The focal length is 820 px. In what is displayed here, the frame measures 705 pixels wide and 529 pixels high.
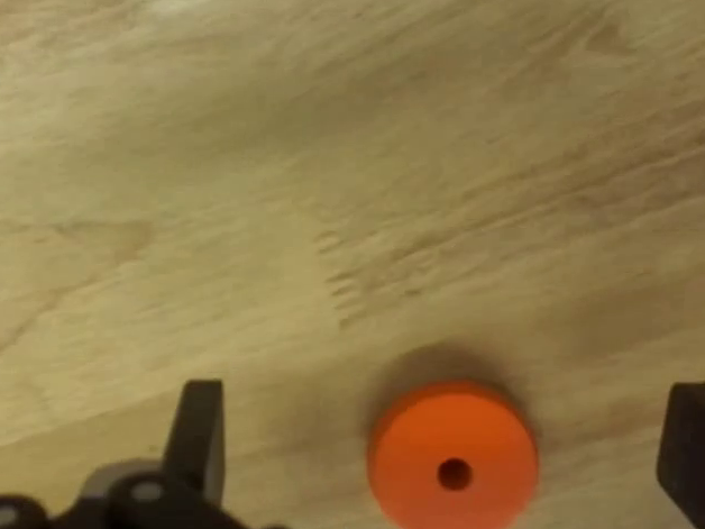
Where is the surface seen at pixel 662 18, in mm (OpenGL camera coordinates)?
(62, 49, -174)

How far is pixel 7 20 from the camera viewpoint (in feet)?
0.560

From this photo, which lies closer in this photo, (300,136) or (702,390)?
(702,390)

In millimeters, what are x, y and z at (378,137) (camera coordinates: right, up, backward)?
(5, 27, -176)

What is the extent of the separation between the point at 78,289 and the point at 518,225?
0.097 meters

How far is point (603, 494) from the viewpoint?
190 mm

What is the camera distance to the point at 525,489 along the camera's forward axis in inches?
7.01

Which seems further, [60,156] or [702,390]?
[60,156]

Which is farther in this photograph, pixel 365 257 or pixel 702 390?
pixel 365 257

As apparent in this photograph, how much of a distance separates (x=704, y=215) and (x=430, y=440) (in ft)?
0.244

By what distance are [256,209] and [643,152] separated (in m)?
0.082

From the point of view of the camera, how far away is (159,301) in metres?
0.181

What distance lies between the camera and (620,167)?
17.8 centimetres

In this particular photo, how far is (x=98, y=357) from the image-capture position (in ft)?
0.599

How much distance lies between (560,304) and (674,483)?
4.3 centimetres

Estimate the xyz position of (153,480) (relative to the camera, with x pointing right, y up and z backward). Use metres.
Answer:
(-0.028, -0.030, -0.113)

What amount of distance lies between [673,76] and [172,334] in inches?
4.65

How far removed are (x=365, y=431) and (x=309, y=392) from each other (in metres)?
0.016

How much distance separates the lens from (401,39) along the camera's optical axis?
0.173m

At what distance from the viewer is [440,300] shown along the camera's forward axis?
7.17 inches

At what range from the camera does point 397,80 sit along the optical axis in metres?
0.175
